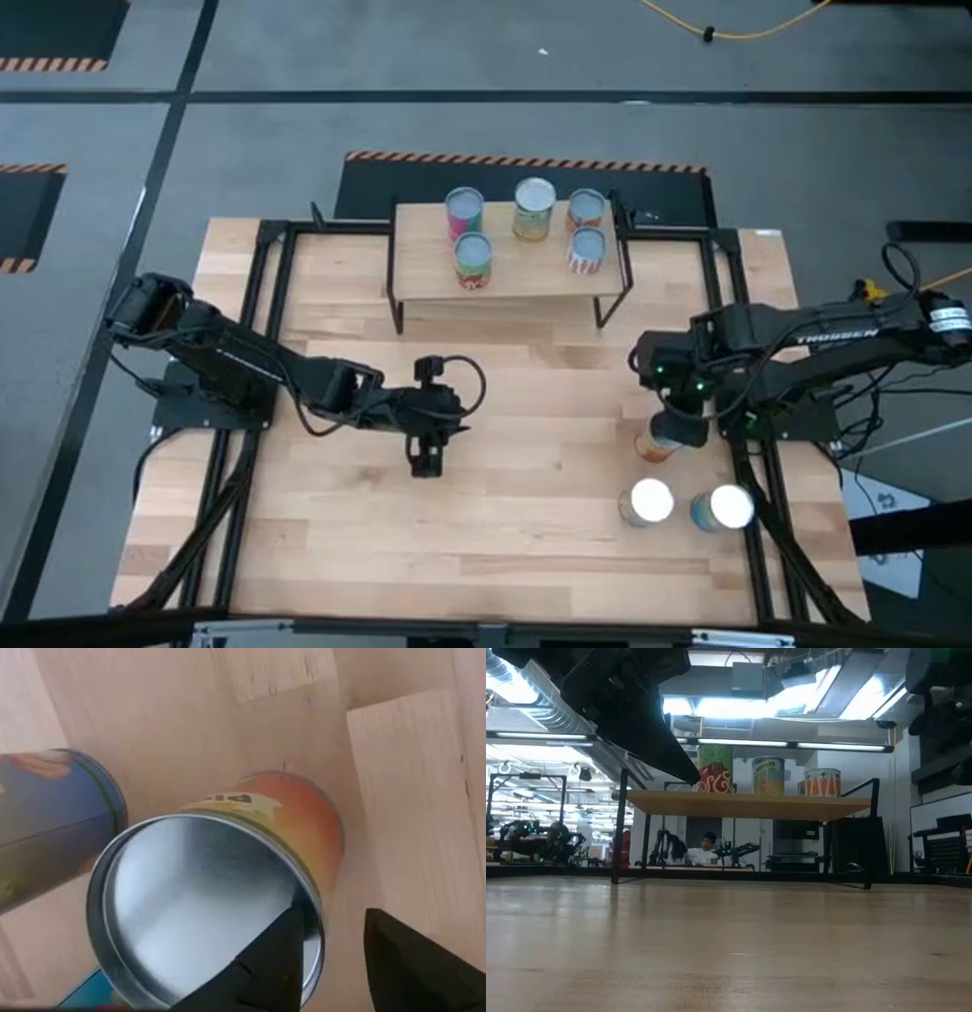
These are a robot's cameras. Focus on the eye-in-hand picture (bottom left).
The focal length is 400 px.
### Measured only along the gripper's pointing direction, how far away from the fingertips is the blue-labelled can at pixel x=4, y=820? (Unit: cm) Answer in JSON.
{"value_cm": 4.3}

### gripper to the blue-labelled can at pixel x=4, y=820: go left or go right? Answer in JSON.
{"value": "left"}

